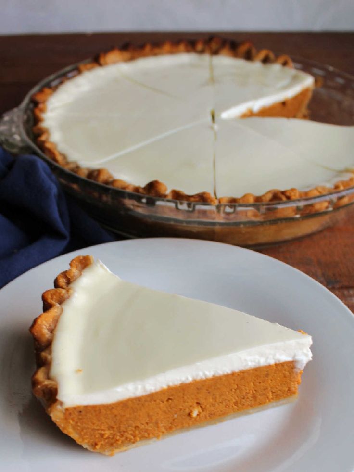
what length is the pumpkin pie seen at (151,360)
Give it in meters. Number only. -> 0.115
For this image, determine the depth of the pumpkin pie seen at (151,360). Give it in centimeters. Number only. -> 39.1
